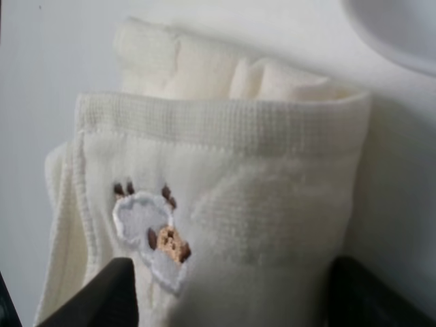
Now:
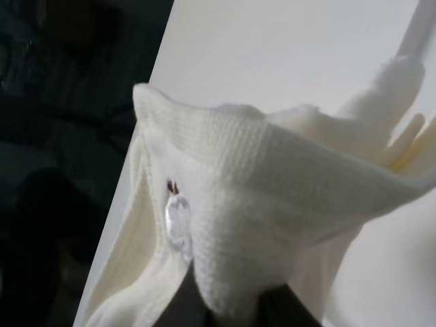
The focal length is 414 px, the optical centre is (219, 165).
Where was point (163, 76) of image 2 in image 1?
out of view
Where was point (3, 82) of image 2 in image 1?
out of view
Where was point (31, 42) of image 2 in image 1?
out of view
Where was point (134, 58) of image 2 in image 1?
out of view
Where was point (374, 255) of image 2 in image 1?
out of view
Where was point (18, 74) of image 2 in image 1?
out of view
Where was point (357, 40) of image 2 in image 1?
out of view
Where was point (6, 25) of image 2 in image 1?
out of view
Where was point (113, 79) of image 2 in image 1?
out of view
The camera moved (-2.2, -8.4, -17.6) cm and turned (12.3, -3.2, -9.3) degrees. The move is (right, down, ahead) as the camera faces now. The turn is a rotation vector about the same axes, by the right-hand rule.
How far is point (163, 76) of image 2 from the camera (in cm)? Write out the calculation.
Match in image 1: out of view, so can't triangulate
Depth by eye ≈ 52.8 cm
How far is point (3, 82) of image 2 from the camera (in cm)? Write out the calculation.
Match in image 1: out of view, so can't triangulate
Depth by eye ≈ 200.1 cm
